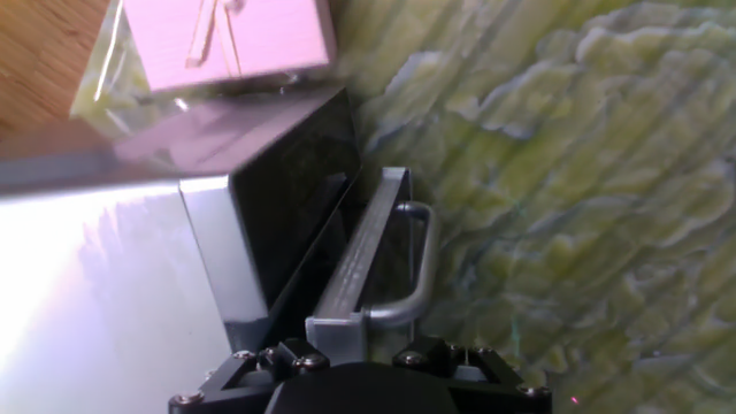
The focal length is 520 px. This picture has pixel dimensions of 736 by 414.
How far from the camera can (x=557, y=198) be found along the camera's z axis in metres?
0.48

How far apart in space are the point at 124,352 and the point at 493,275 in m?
0.35

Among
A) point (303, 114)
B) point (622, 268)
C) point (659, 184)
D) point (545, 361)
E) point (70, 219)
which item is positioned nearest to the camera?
point (70, 219)

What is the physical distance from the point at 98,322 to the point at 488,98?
34.7cm

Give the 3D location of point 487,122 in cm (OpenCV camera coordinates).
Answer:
(10.5, -7.2, 47.0)

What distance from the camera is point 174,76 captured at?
418 millimetres

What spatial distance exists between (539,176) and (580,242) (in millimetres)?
77

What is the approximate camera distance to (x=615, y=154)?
0.46m

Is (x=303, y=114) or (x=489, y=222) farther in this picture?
(x=489, y=222)

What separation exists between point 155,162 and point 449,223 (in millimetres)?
312

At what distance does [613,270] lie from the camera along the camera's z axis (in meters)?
0.50

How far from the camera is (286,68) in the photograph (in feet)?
1.34

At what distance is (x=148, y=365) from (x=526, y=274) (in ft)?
1.19

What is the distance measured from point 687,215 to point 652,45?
0.16 m

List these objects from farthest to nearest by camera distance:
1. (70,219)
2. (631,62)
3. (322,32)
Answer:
(631,62), (322,32), (70,219)

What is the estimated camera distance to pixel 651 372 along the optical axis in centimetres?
53.5

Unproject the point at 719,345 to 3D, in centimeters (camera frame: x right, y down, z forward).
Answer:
(34.1, 14.1, 51.0)

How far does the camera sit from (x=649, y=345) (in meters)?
0.52

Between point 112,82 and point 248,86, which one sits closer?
point 248,86

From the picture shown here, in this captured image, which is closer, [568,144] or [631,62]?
[631,62]

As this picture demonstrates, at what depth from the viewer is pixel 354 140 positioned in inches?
18.25

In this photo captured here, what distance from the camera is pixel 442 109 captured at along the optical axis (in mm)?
473

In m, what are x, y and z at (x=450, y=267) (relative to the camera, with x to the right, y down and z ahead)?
(0.081, 0.067, 0.533)
